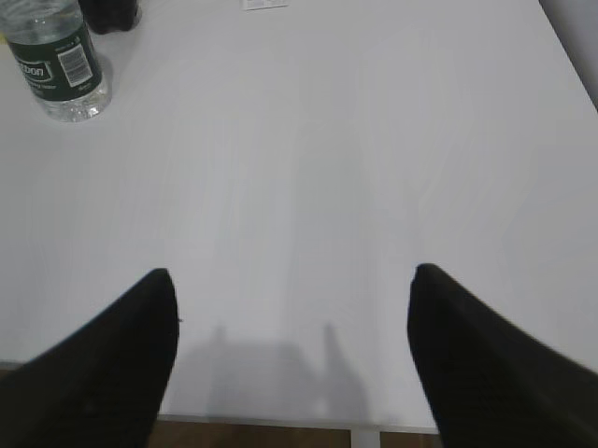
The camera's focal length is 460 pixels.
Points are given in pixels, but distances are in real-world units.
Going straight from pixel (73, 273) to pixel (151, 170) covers 9.5cm.
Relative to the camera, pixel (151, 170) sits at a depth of 35.4cm.
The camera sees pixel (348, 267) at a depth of 30.7cm.
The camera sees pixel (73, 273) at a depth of 30.0cm.
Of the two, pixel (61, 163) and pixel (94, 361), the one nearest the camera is pixel (94, 361).
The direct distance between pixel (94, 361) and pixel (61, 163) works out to 32.1cm.
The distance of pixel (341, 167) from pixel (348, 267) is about 8.9cm.
